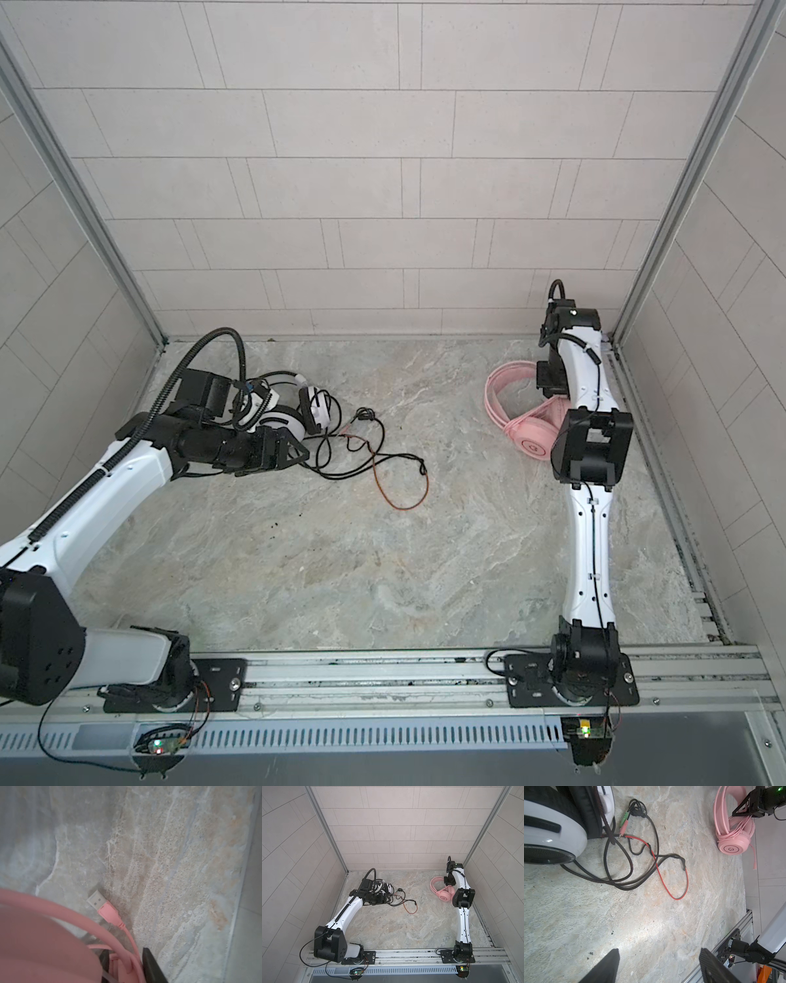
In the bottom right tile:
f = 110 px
Tell me the horizontal and vertical moves to align the end effector with the white-and-black headset seen at (x=547, y=835). Answer in a sentence.
It needs 4.2in left and 3.3in up.
From the fingertips, how far forward (along the gripper axis) is the white-and-black headset seen at (x=547, y=835)? Tell me briefly.
2.3in ahead.
